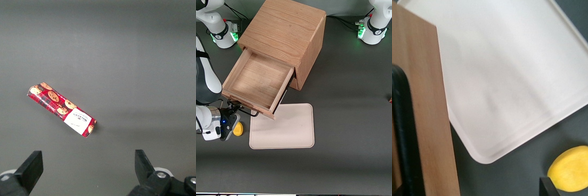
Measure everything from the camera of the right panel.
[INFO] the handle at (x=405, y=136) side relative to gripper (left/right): Left
